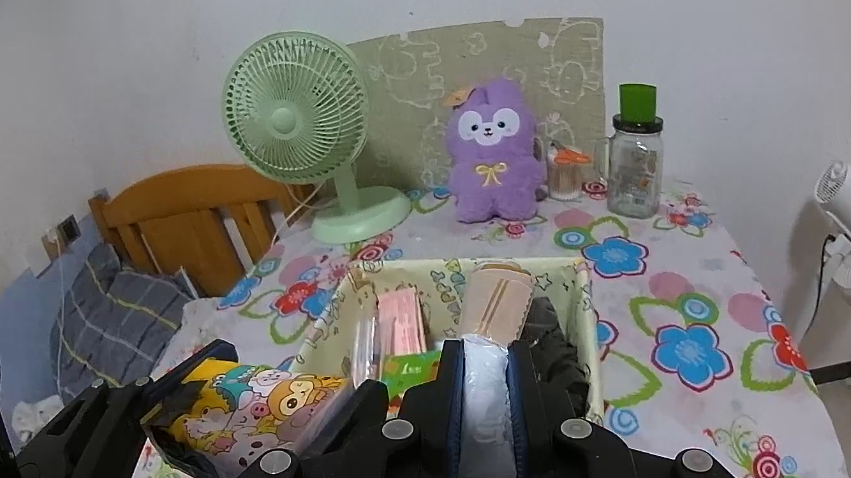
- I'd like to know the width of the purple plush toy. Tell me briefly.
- Something like 0.125 m.
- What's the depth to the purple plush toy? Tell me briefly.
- 0.547 m from the camera.
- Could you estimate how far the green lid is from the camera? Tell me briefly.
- Estimated at 0.461 m.
